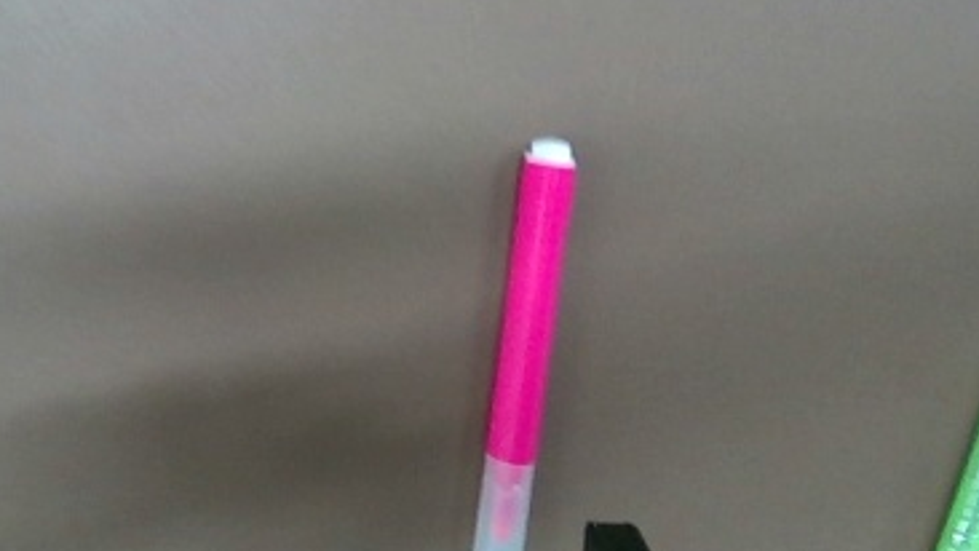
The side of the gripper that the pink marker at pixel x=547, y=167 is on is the right.
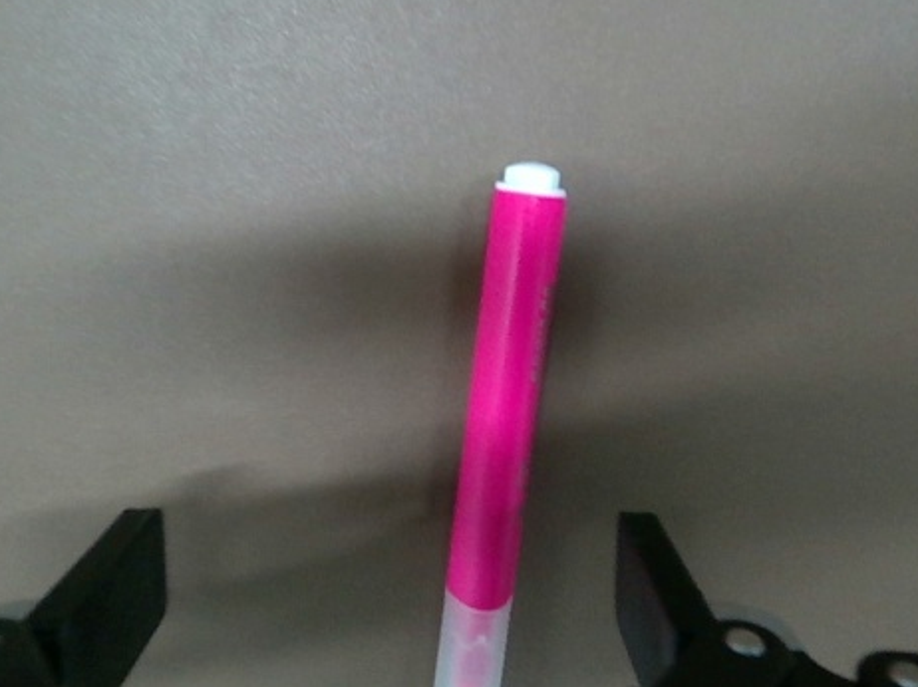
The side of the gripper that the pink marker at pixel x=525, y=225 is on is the right.
